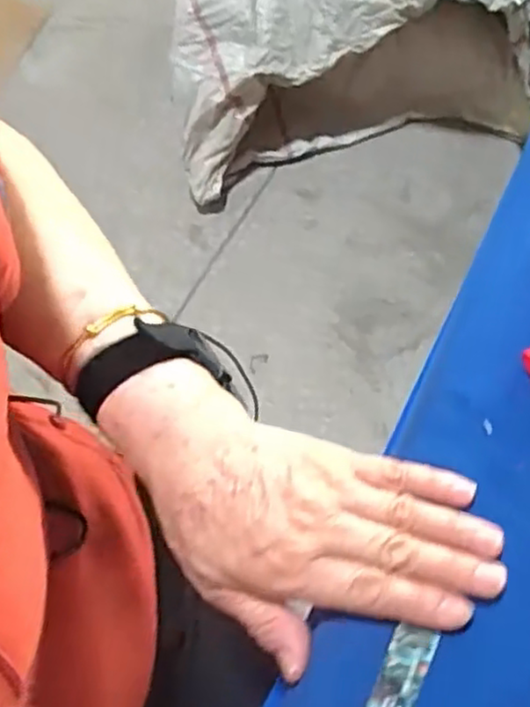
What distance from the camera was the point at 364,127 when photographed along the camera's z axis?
146.9 centimetres

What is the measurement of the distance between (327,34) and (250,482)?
43.41 inches

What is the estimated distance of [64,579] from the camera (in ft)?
1.20

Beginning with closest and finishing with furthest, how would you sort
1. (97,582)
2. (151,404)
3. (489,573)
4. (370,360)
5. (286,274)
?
(489,573), (151,404), (97,582), (370,360), (286,274)

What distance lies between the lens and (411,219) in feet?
4.32

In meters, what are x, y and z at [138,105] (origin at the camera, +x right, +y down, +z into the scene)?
(-0.218, -0.454, 1.377)

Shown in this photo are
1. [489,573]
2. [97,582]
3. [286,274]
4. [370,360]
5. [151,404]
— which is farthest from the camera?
[286,274]

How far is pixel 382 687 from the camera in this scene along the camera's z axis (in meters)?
0.29

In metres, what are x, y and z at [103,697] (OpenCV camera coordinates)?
(-0.086, 0.190, 0.368)

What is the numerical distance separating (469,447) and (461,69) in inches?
44.36

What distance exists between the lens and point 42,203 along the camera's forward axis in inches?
16.31

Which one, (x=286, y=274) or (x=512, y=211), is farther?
(x=286, y=274)

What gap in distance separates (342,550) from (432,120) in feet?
4.19

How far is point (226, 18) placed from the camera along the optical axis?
48.31 inches

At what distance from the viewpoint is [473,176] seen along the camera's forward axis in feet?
4.36

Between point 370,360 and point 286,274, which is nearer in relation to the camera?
point 370,360

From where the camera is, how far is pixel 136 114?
1380 mm

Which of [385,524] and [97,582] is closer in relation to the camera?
[385,524]

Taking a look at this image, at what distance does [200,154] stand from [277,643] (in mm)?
1142

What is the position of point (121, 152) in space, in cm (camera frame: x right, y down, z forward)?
(-25.7, -37.6, 141.0)

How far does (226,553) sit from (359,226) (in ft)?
3.57

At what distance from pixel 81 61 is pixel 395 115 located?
2.210ft

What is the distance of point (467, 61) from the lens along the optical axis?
125.5 cm
